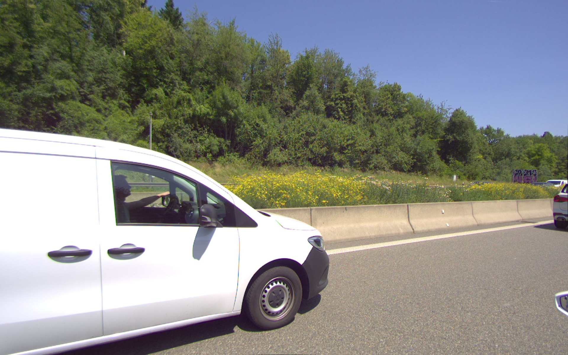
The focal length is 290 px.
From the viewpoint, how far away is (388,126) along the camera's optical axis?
51716mm

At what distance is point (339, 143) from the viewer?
44.0 metres

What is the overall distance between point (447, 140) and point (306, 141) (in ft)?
131

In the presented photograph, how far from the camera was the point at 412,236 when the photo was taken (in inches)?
303

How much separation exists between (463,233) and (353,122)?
3671 centimetres

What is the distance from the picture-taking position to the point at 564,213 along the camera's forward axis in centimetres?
894

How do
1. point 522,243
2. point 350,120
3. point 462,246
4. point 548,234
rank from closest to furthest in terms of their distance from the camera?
point 462,246 → point 522,243 → point 548,234 → point 350,120

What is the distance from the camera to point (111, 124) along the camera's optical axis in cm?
2952

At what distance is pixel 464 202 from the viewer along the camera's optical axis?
10.3 metres

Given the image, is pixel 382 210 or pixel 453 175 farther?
pixel 453 175

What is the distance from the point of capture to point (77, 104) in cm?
2825

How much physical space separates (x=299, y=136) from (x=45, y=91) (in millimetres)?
26008

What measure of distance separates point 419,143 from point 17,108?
5428 centimetres

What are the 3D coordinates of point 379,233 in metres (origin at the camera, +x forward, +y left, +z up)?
(7.75, -2.48, -1.39)

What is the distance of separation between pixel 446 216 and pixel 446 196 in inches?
96.3

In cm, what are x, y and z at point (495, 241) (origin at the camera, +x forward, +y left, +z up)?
(728, -524, -149)

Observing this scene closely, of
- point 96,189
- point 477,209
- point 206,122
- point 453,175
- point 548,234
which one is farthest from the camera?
point 453,175

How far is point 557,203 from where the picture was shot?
29.9 ft

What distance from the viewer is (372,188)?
8653 millimetres

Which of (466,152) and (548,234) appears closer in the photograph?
(548,234)

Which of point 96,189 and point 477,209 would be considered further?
point 477,209

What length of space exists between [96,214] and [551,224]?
42.4 feet

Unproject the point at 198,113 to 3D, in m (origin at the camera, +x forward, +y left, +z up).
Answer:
(33.49, 10.02, 7.35)
